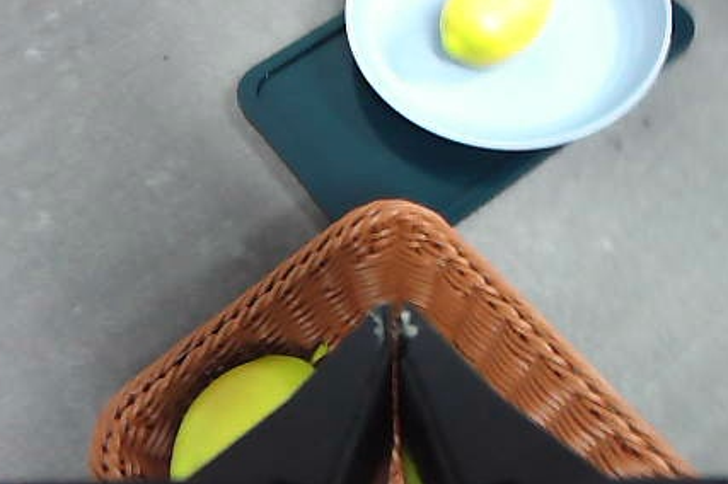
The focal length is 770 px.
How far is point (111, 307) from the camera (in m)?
0.44
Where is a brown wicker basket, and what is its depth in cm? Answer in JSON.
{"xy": [391, 251], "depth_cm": 40.1}
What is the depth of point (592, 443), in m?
0.35
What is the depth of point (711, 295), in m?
0.43
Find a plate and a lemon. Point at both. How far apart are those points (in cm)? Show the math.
Plate: pixel (595, 58), depth: about 49.4 cm
Lemon: pixel (496, 11), depth: about 45.5 cm
Offset across the image: about 7.2 cm
Depth offset = 49.4 - 45.5 = 3.9 cm
Total distance = sqrt(offset across the image^2 + depth offset^2) = sqrt(7.2^2 + 3.9^2) = 8.2 cm
